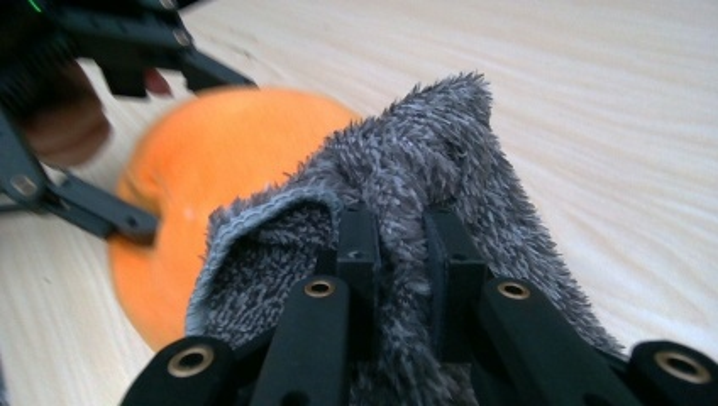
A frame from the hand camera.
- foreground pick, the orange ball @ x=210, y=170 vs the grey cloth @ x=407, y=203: grey cloth
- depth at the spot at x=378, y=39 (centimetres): 35
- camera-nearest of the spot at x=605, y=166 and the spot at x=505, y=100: spot at x=605, y=166
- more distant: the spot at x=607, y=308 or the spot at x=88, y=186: spot at x=607, y=308
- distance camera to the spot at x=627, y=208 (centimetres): 19
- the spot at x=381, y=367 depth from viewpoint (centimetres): 8
